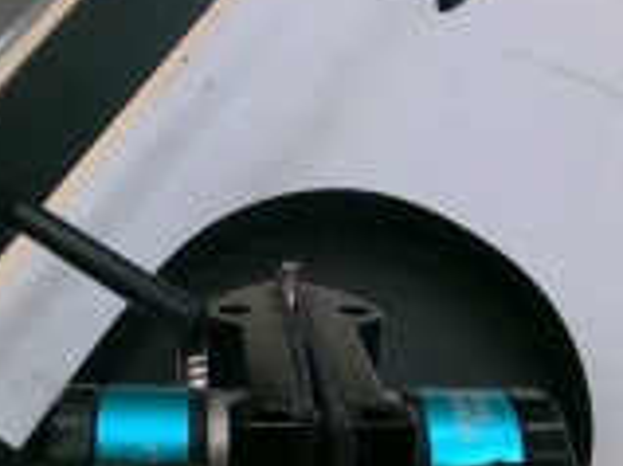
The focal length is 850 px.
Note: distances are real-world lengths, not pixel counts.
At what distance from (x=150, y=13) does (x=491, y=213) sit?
8.41 inches

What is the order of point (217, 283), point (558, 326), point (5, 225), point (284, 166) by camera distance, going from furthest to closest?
point (284, 166), point (217, 283), point (558, 326), point (5, 225)

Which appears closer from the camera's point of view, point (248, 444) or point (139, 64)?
point (248, 444)

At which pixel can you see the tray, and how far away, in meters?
(472,291), 0.311 meters

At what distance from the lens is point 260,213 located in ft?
0.97

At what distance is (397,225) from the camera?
302 mm

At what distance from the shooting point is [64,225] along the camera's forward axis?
0.391 ft

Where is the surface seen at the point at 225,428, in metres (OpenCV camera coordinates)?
(-0.009, 0.020, 0.085)

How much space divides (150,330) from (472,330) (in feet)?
0.37

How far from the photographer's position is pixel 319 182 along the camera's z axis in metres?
0.33

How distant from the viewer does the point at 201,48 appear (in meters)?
0.36

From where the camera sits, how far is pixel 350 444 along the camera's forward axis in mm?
81

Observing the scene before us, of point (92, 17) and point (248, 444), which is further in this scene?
point (92, 17)

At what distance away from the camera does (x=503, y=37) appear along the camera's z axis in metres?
0.36

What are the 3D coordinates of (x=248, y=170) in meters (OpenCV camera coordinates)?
(-0.026, -0.024, 0.334)

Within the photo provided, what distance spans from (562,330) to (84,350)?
164mm

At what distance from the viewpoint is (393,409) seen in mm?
84

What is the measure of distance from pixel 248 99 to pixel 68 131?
0.726ft
